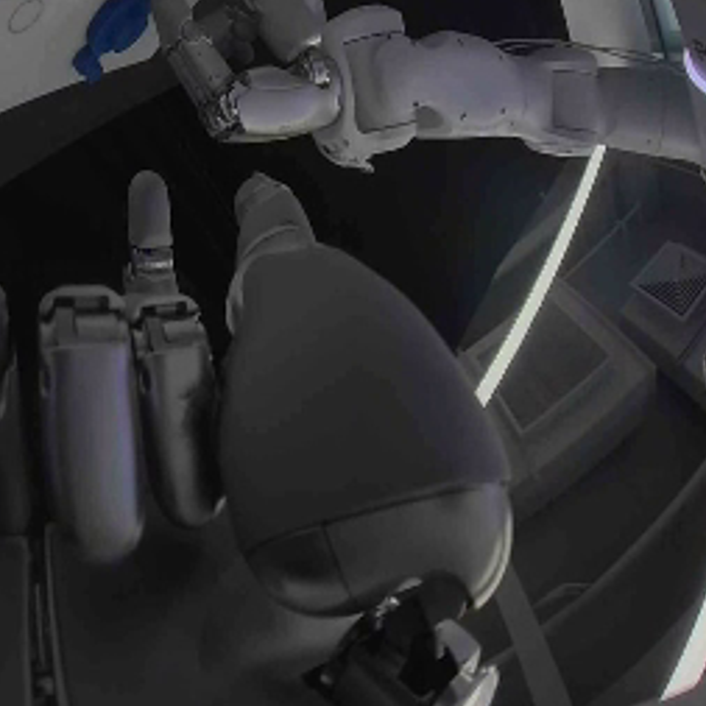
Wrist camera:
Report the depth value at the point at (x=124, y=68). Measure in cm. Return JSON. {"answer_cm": 30.1}
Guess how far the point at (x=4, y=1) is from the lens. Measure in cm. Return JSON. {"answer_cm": 8.7}
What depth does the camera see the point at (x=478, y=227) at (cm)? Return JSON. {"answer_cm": 132.0}
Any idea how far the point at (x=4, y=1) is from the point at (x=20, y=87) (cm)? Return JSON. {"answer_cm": 9.7}
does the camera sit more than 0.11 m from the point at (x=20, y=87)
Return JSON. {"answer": true}
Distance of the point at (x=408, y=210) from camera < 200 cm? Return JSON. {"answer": true}
